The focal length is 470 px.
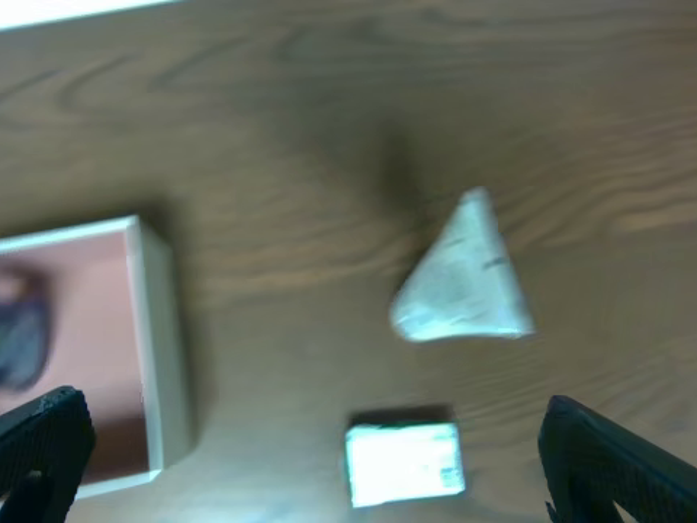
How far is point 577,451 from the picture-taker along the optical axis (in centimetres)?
8.4

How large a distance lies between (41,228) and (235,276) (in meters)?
0.203

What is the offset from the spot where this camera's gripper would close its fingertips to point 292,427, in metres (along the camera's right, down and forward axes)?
(-0.041, 0.111, 0.316)

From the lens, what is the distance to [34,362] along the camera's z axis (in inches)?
15.27

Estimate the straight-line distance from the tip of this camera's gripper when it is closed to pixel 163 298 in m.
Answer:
0.339

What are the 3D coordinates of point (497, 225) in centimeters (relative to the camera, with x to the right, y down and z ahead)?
(14.2, -3.4, 46.6)

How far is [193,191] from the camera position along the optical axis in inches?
18.07

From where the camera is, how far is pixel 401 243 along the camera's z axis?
0.457 m

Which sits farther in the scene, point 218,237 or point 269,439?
point 218,237

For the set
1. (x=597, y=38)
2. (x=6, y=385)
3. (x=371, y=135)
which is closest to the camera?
(x=6, y=385)

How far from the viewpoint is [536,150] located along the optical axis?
0.488 meters

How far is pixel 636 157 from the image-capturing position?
19.35 inches

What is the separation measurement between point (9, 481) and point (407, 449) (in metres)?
0.353

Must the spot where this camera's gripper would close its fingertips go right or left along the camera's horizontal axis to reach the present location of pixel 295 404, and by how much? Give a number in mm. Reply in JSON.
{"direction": "left", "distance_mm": 39}

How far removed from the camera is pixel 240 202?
1.505ft

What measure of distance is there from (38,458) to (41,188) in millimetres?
468

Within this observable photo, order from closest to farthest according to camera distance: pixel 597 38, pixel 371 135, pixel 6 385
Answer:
pixel 6 385 → pixel 371 135 → pixel 597 38

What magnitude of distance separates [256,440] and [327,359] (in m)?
0.094

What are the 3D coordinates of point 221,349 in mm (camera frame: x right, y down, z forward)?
(-117, 80, 423)

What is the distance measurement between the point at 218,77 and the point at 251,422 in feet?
1.156

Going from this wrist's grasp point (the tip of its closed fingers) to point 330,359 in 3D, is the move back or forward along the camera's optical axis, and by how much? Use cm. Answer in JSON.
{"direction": "forward", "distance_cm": 33.2}

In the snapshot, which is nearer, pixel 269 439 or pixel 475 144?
pixel 269 439

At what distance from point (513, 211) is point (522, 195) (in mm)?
20

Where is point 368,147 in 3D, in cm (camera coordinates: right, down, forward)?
(1.9, -11.5, 48.0)

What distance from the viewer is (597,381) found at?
43.5 cm

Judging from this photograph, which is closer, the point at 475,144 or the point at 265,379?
the point at 265,379

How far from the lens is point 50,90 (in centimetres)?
47.8
